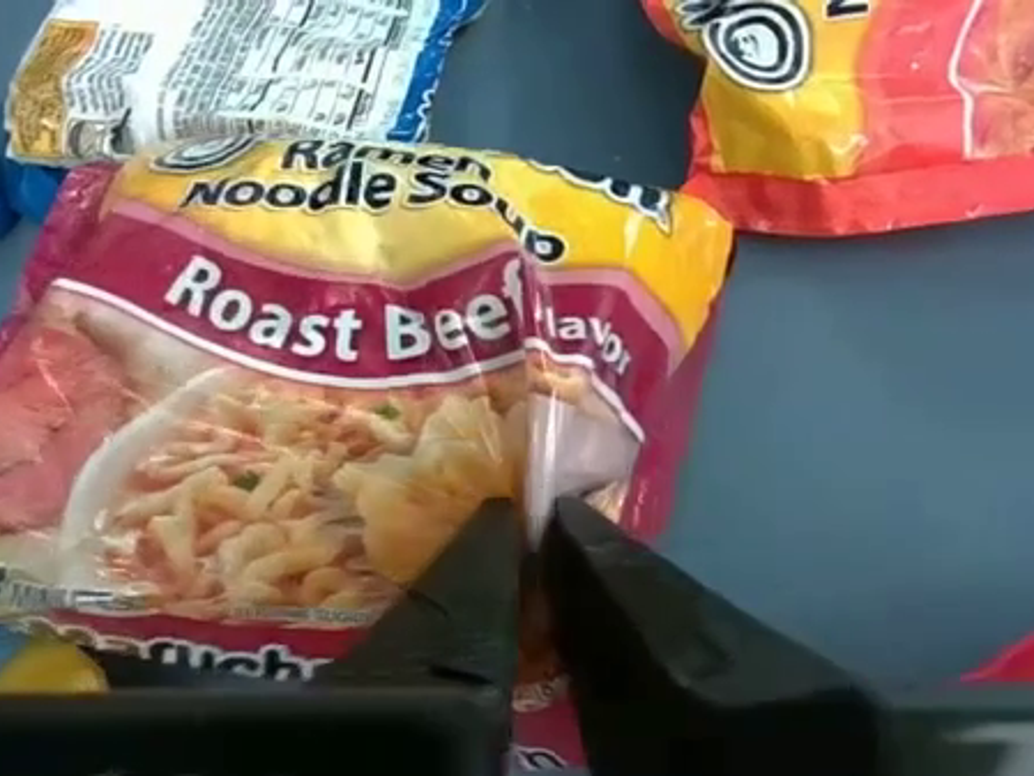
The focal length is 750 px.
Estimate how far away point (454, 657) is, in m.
0.062
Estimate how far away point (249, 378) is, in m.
0.115
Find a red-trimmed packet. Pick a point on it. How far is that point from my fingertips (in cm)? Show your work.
Where the fingertips would meet: pixel (549, 539), depth ≈ 10.9 cm
Red-trimmed packet: pixel (346, 337), depth ≈ 11.6 cm
Ahead = object depth - fingertip depth = 11.6 - 10.9 = 0.7 cm
Right of the fingertips ≈ -3.1 cm
Down from the fingertips ≈ -3.0 cm
Distance = √(ahead² + right² + down²) = √(0.7² + (-3.1)² + (-3.0)²) = 4.4 cm
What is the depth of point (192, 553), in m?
0.109
